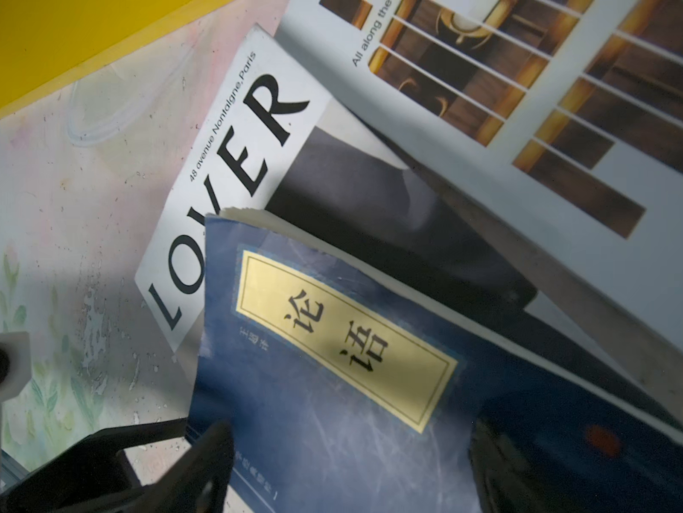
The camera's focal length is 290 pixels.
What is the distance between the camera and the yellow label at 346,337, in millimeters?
105 mm.
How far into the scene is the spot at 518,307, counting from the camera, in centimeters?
9.7 cm.
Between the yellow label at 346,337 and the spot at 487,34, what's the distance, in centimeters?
12.3 cm.
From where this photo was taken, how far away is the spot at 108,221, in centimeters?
29.9 cm.
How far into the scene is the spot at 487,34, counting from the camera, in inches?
4.5 in.
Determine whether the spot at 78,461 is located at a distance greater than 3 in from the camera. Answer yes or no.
Yes.
